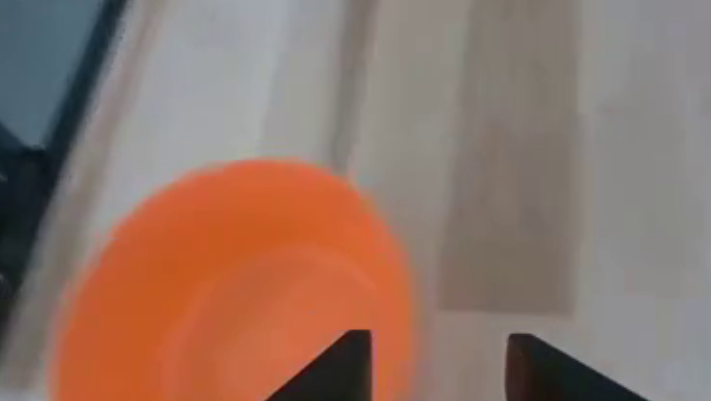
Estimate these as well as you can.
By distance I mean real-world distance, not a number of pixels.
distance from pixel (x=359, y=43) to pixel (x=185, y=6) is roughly 0.106 m
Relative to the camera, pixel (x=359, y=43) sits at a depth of 0.287 m.
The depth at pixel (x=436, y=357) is 0.208 m.
